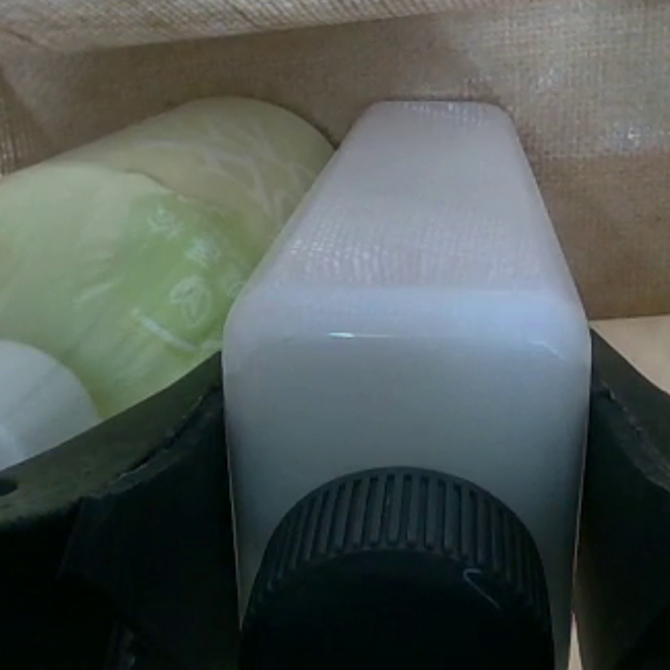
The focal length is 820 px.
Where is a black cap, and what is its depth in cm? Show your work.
Position in the image: (400, 590)
Edge pixels: (253, 590), (546, 590)
Apparent size = 546 − 253 = 293 px
Physical size ≈ 3.2 cm
Distance = focal length × physical size / apparent size = 820 × 3.2 / 293 = 9.0 cm
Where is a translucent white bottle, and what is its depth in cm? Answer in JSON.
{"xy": [404, 311], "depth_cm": 9.7}
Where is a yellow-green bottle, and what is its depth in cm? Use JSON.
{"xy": [102, 276], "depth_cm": 14.2}
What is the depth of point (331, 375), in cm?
9.6
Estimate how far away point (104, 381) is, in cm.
13.4
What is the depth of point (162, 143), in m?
0.180
